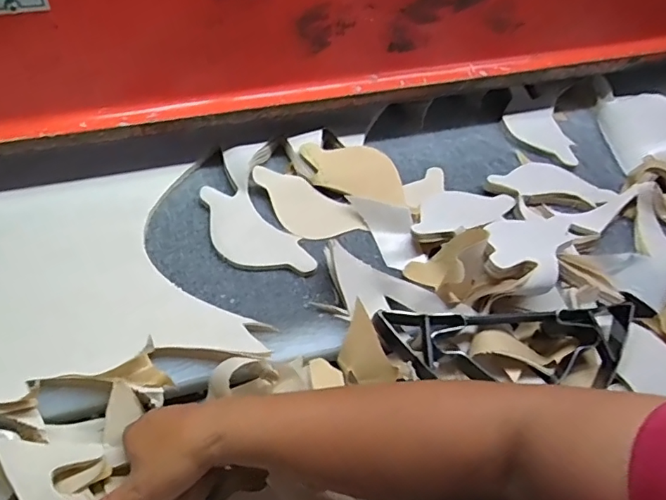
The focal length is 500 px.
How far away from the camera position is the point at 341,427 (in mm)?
341

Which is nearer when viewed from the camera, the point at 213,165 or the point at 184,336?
the point at 184,336

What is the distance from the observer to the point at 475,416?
32.3 cm

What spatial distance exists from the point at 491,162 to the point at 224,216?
37.8 cm

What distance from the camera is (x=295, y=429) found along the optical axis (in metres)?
0.35

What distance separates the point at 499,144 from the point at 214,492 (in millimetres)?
585

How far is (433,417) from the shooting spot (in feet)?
1.07

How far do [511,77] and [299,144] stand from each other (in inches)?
12.10

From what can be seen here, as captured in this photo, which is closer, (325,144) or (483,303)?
(483,303)

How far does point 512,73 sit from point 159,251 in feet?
1.67

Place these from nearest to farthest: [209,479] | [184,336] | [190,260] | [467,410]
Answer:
[467,410] → [209,479] → [184,336] → [190,260]

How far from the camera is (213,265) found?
1.830 ft

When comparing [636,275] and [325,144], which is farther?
[325,144]

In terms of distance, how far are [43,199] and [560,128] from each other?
2.343 feet

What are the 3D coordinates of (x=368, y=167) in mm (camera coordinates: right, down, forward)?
(40, -101, 637)

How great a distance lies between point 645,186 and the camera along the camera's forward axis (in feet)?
2.20

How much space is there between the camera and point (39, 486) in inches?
14.66

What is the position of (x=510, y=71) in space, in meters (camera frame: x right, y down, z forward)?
(0.227, -0.233, 0.697)

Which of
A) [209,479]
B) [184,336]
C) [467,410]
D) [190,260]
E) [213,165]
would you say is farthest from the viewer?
[213,165]

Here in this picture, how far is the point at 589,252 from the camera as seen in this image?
63.4cm

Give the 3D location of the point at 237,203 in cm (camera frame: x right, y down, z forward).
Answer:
(-11.7, -5.5, 59.5)

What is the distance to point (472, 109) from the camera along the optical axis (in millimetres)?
781

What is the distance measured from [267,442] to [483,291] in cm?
29.4
